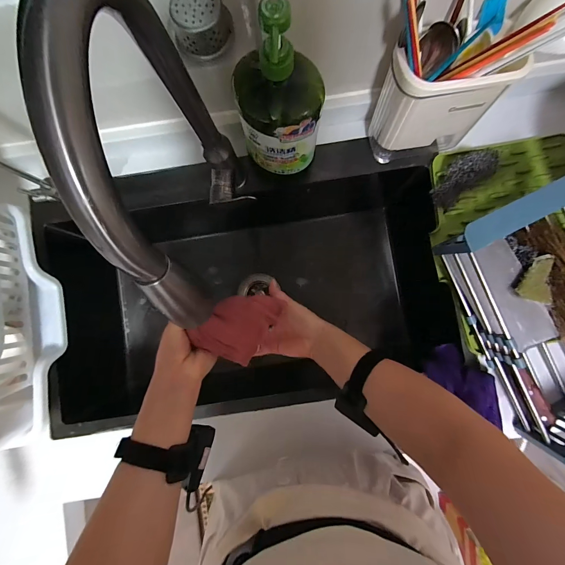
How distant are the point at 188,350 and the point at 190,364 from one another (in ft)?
0.064

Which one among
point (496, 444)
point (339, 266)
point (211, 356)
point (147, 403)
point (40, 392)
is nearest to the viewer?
point (496, 444)

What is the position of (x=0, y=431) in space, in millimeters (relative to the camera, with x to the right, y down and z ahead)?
(-385, 204, 399)

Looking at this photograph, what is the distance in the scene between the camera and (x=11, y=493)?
51.3cm

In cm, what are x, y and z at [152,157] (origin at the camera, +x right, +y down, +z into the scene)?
(-24.6, -23.6, 55.2)

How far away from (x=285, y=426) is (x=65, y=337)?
0.483m

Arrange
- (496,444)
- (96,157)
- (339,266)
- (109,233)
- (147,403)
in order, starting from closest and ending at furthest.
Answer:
(96,157) → (109,233) → (496,444) → (147,403) → (339,266)

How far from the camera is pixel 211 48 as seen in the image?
0.372 m

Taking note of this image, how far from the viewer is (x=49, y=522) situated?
0.520 meters

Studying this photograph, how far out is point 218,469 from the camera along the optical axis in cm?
64.8

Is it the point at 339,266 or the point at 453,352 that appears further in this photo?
the point at 339,266

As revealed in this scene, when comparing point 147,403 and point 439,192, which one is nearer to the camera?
point 147,403

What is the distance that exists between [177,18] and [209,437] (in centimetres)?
52.2

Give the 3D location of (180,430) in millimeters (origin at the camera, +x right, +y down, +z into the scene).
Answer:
(-117, 170, 335)

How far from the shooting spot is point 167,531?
0.296m

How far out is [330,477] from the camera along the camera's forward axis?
0.378 m

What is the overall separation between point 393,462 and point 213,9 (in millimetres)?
676

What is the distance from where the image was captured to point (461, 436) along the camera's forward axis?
28.1 centimetres

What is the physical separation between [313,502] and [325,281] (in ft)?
1.575

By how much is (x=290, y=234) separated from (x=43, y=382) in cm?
58.4

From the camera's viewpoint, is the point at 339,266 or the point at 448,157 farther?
the point at 339,266

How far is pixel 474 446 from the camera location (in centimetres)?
27.3

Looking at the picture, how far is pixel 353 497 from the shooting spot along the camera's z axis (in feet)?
1.126
